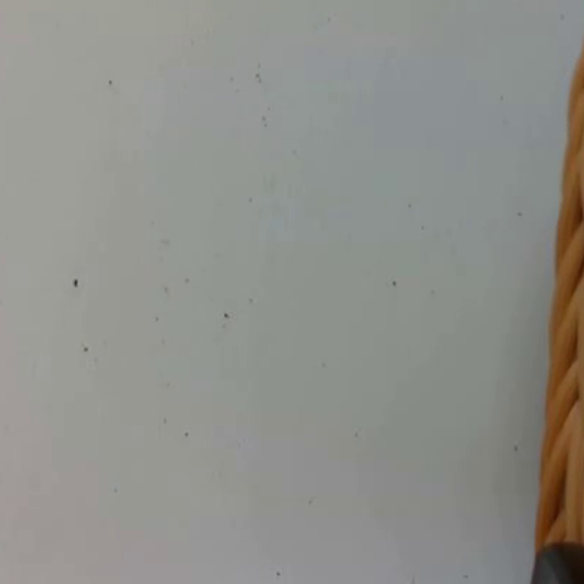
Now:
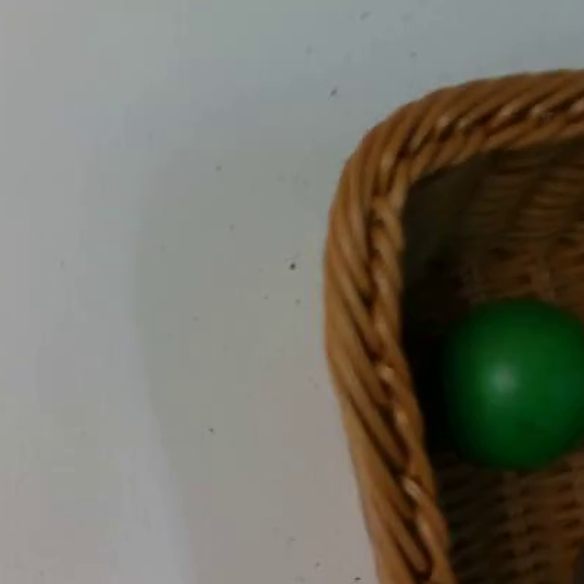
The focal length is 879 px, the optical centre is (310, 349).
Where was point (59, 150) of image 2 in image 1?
out of view
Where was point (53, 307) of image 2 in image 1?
out of view
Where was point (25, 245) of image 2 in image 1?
out of view
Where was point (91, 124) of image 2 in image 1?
out of view
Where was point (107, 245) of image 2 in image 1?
out of view
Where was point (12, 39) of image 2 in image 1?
out of view
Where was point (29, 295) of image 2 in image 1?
out of view
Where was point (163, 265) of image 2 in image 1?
out of view
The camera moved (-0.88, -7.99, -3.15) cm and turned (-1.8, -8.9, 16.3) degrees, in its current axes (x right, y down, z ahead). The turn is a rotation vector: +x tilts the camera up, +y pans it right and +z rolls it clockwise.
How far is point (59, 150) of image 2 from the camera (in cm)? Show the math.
Same point in image 1: out of view, so can't triangulate
Estimated depth ≈ 23.4 cm
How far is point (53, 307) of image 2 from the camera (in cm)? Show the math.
Same point in image 1: out of view, so can't triangulate
Estimated depth ≈ 23.1 cm
